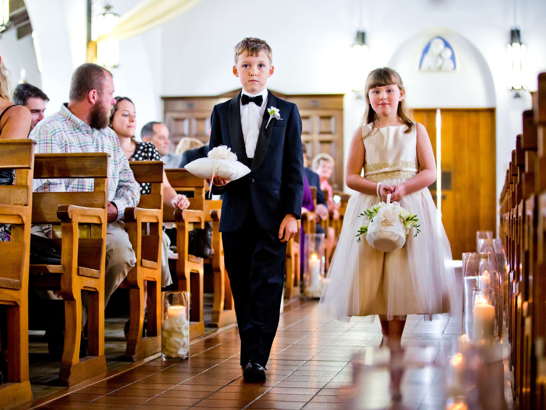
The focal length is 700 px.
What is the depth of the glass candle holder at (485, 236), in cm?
715.6
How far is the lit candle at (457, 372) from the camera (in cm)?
312.3
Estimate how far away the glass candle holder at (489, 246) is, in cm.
639.5
